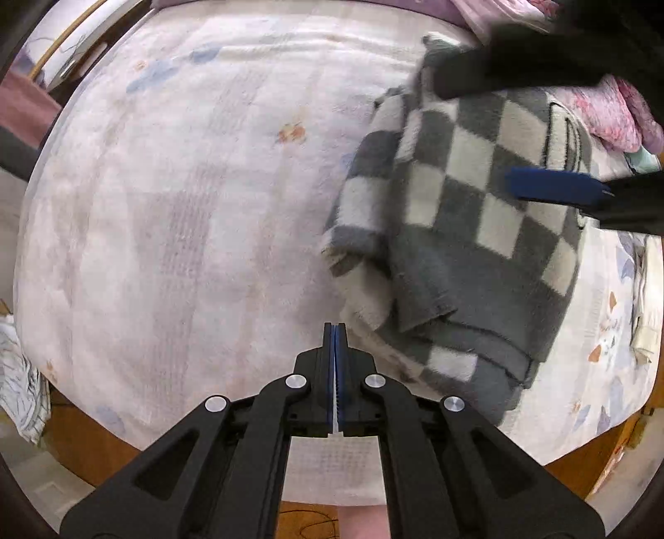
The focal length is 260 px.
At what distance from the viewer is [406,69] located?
316 millimetres

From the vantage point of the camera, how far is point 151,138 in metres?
0.28

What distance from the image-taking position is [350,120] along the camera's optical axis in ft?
0.97

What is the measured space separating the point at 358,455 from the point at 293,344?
0.557 feet

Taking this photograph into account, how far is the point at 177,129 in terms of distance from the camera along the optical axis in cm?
28.3

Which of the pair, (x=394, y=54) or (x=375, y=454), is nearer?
(x=375, y=454)

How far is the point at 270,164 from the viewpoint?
285 millimetres

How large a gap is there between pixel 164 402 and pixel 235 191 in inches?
11.42

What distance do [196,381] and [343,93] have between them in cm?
42.8

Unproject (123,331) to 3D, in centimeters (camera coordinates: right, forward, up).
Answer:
(-28.6, 25.1, -8.7)

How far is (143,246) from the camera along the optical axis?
0.27 m

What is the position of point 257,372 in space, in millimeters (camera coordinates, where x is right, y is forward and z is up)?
(-83, 258, -117)

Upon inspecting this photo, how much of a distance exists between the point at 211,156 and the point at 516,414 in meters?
0.57

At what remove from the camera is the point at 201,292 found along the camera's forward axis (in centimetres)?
26.5

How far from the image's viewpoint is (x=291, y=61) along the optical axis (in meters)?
0.31

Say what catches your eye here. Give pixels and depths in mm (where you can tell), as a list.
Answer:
- grey-and-white checkered sweater (469, 216)
- white bedspread (199, 199): 276 mm
